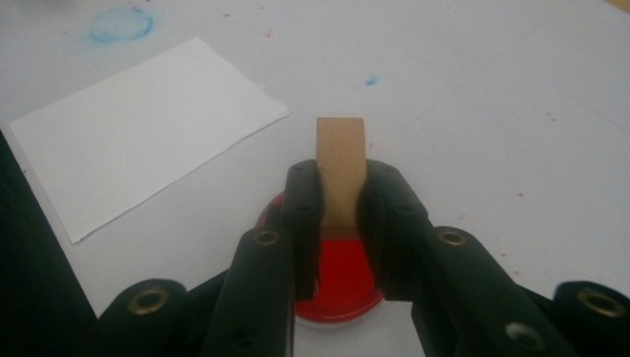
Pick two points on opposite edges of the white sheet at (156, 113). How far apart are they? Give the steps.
True size: about 14.8 cm
Edge pixels: (35, 186), (233, 67)
Apparent size = sqrt((233 - 35)^2 + (186 - 67)^2) = 231 px
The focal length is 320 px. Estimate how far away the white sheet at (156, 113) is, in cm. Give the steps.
Depth = focal length * true size / apparent size = 320 * 14.8 / 231 = 20.5 cm
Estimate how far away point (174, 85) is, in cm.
23.4
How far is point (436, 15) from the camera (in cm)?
29.5
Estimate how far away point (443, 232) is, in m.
0.07
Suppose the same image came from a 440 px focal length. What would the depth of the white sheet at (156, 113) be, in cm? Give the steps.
Depth = focal length * true size / apparent size = 440 * 14.8 / 231 = 28.2 cm
